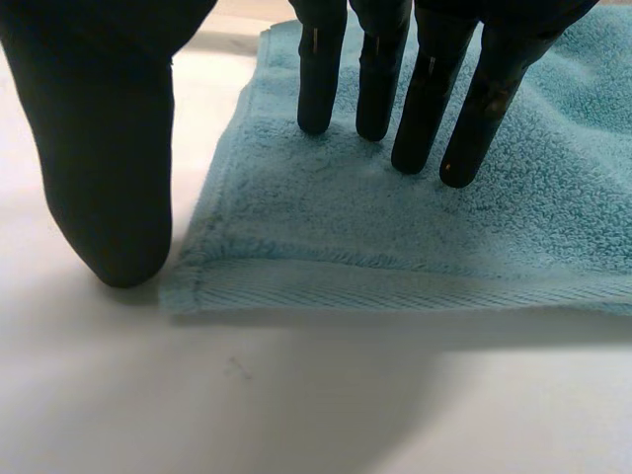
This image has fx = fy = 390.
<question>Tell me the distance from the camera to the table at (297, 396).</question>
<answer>About 15.4 centimetres</answer>
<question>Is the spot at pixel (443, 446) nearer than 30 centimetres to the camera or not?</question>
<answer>Yes</answer>
